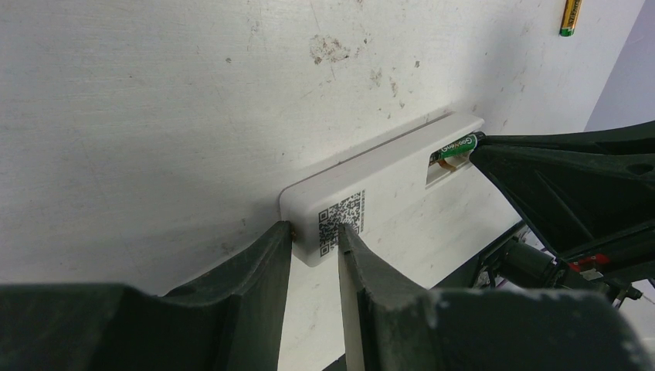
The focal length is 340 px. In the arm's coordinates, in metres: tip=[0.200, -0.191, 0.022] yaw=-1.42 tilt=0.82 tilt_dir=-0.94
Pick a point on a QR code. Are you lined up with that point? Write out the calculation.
QR code: at (344, 212)
Going straight down, the gripper lands at: (314, 227)
Offset right in the picture ≈ 0.014 m
Offset up in the picture ≈ 0.005 m
Picture right, in the arm's axes = (cos(yaw), sin(yaw)) = (cos(-1.42), sin(-1.42)) = (0.150, -0.989)
Picture up, in the arm's axes = (-sin(yaw), cos(yaw)) = (0.989, 0.150)
Move = offset right × picture right + offset up × picture up = 0.014 × (0.150, -0.989) + 0.005 × (0.989, 0.150) = (0.007, -0.013) m
Target = tip + move = (0.200, -0.191) + (0.007, -0.013) = (0.207, -0.204) m
Distance to move = √(0.007² + (-0.013)²) = 0.015 m
Lined up (within 0.02 m)? 0.015 < 0.02, so yes
